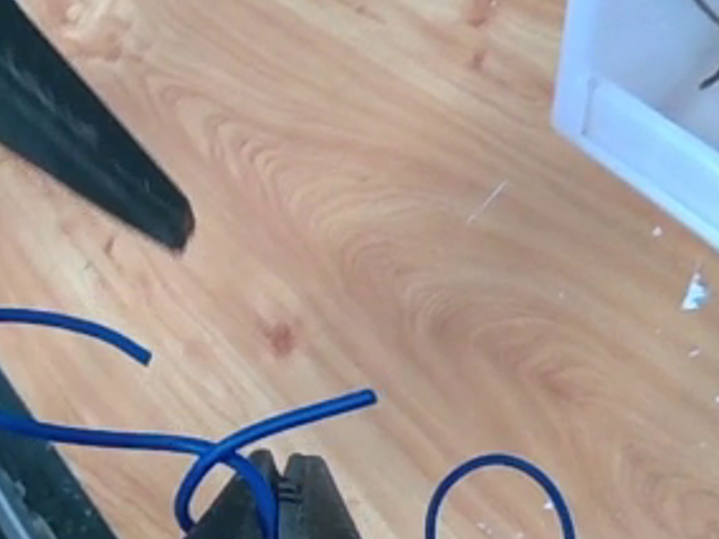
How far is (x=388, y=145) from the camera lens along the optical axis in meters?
0.469

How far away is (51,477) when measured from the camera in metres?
0.512

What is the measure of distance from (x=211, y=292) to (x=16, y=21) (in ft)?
1.161

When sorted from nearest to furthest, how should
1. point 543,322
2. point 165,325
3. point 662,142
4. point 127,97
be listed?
1. point 662,142
2. point 543,322
3. point 165,325
4. point 127,97

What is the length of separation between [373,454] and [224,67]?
227 millimetres

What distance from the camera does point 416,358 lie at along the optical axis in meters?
0.421

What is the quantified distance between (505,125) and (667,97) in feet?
0.236

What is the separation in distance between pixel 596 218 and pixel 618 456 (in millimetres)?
90

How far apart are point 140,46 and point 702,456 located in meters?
0.379

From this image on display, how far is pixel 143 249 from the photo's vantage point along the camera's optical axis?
531mm

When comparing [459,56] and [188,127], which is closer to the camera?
[459,56]

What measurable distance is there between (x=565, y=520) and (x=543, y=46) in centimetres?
19.1

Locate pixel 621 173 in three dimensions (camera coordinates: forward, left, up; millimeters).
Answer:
(366, -87, 31)

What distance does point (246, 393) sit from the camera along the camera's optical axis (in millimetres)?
461

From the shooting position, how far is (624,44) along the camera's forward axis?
36.6 centimetres

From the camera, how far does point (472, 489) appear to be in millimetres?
388

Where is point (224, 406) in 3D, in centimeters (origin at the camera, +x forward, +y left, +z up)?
(46.6, 5.8, -5.9)

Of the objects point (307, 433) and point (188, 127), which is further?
point (188, 127)

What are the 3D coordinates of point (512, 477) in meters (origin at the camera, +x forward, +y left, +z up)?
(0.381, -0.054, -0.073)

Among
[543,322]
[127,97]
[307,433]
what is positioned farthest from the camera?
[127,97]

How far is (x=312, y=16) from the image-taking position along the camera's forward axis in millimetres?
524

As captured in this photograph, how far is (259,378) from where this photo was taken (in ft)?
1.511
